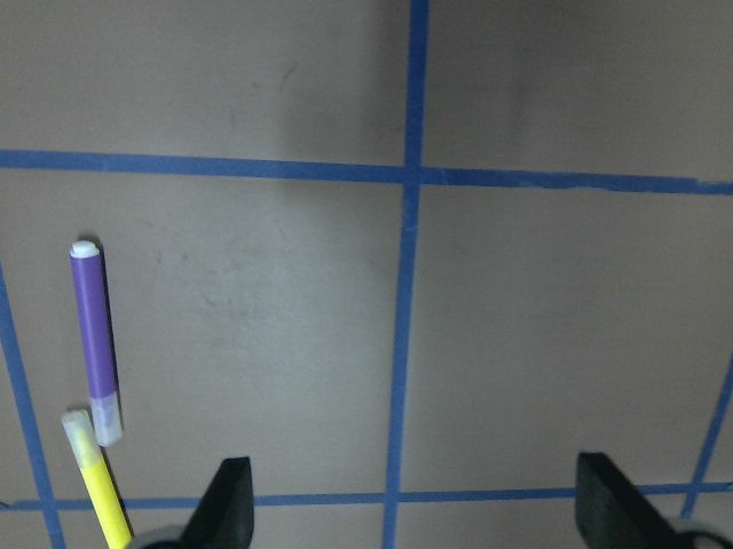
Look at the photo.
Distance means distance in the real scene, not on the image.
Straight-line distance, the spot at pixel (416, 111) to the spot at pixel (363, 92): 3.1cm.
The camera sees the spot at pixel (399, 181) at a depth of 30.8cm.
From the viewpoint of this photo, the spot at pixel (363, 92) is 28.9cm away.
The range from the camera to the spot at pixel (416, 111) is 29.5cm.
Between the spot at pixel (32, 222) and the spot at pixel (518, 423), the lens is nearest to the spot at pixel (32, 222).
